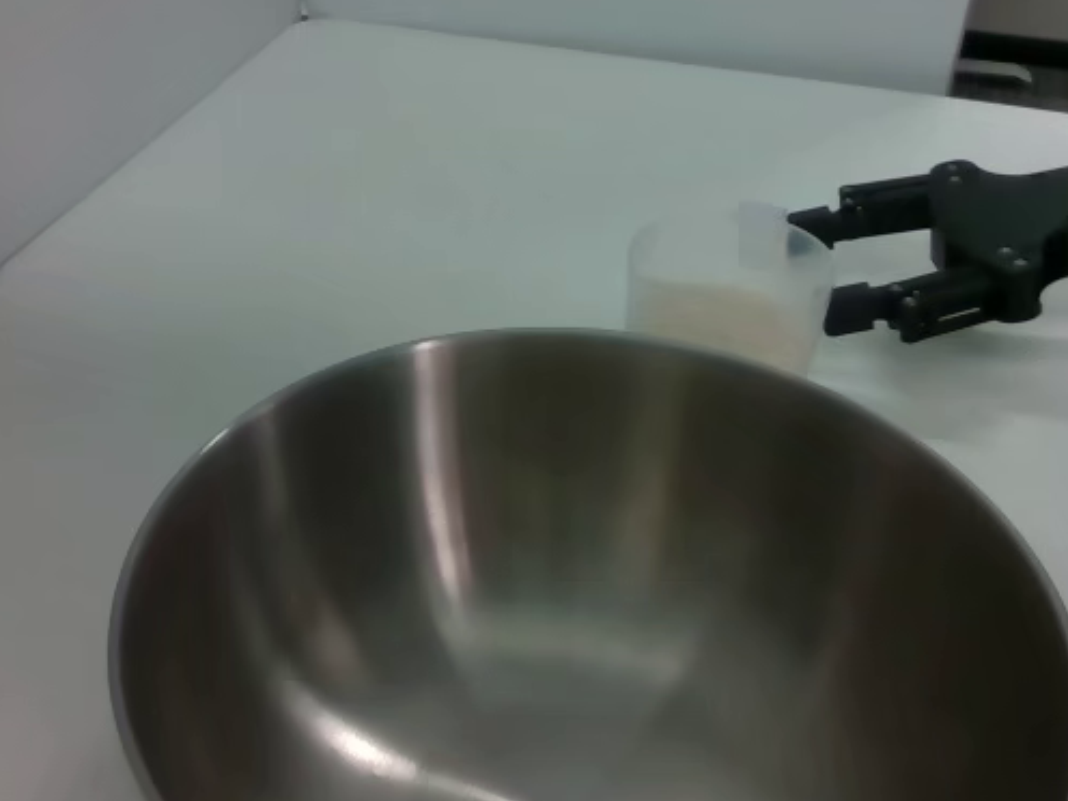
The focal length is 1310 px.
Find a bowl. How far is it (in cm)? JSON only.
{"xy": [530, 608], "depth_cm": 40.9}
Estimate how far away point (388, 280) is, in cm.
58.7
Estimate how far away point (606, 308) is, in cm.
56.9
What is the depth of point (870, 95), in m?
0.740
